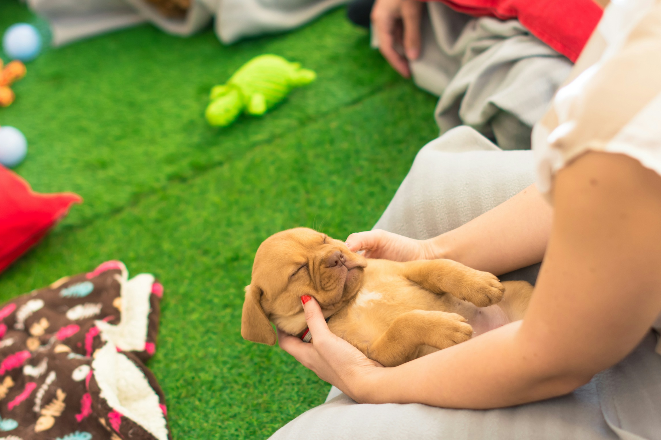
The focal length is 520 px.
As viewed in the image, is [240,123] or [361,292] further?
[240,123]

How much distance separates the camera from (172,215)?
2831 millimetres

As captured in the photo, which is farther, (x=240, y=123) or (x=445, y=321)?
(x=240, y=123)

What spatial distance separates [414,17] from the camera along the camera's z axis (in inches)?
113

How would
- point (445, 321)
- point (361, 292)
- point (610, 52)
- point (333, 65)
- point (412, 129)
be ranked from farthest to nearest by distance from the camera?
1. point (333, 65)
2. point (412, 129)
3. point (361, 292)
4. point (445, 321)
5. point (610, 52)

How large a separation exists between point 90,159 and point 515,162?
260 centimetres

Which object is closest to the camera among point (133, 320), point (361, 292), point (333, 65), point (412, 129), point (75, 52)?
point (361, 292)

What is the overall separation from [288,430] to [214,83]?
2.66m

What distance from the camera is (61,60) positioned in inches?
159

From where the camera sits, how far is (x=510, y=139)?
227 centimetres

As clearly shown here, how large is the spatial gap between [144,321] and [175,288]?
0.24 meters

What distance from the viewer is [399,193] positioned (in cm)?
206

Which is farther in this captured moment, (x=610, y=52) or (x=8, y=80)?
(x=8, y=80)

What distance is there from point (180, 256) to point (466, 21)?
195cm

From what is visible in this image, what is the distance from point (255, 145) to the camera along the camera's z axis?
10.0 ft

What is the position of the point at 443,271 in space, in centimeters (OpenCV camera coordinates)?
(34, 16, 159)

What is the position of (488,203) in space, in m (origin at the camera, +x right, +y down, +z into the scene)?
(0.55, -0.06, 1.82)

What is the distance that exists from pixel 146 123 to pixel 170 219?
3.01 feet

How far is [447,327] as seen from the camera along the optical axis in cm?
141

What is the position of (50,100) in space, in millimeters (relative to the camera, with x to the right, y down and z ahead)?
(-1989, -851, 3734)

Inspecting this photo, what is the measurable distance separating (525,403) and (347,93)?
7.67ft

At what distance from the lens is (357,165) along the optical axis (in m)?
2.76

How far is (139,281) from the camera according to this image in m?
2.47
